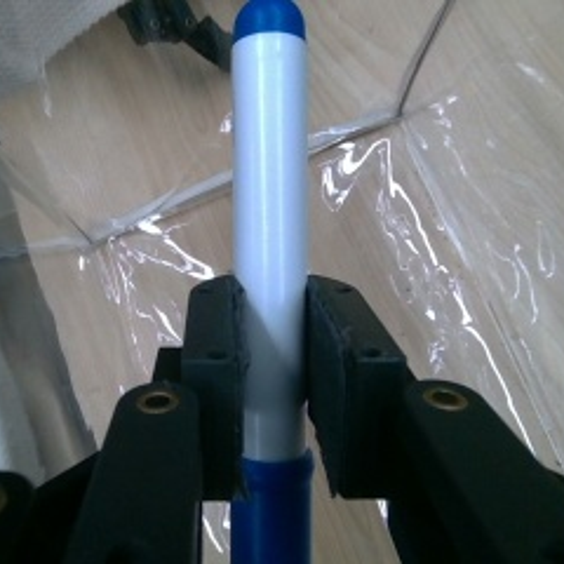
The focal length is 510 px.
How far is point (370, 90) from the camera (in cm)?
30.8
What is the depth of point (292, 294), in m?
0.107
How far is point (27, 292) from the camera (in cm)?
30.7
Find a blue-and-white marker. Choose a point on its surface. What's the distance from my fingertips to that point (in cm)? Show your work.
Where the fingertips would meet: pixel (267, 311), depth ≈ 11.2 cm
Blue-and-white marker: pixel (271, 515), depth ≈ 9.9 cm
Forward = object depth - fingertip depth = 9.9 - 11.2 = -1.3 cm
Right of the fingertips ≈ 0.0 cm
Down from the fingertips ≈ 3.9 cm
Straight-line distance = sqrt(forward^2 + right^2 + down^2) = sqrt((-1.3)^2 + 0.0^2 + 3.9^2) = 4.1 cm
